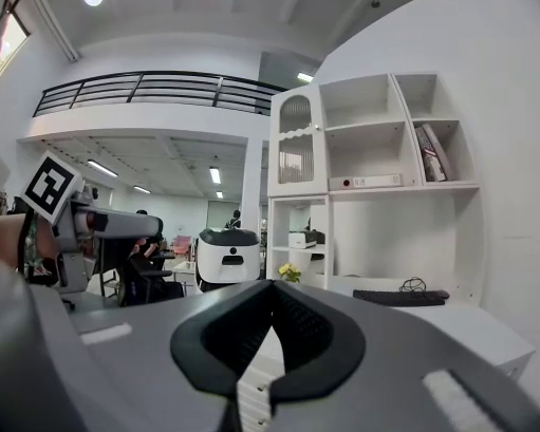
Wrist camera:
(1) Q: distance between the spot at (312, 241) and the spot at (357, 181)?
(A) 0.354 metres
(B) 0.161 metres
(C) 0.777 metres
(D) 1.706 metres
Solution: A
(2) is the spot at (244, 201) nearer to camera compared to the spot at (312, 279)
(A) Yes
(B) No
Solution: B
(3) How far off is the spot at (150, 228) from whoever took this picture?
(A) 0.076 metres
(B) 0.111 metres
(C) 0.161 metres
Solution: C
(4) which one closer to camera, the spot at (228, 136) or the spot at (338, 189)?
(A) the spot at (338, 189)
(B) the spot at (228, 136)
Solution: A
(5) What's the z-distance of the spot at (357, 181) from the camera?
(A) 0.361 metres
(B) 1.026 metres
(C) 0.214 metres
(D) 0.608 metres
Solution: D
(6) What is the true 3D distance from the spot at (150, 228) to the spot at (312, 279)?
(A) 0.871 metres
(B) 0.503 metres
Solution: A
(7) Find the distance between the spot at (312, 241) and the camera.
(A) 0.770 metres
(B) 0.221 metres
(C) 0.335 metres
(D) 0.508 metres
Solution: A
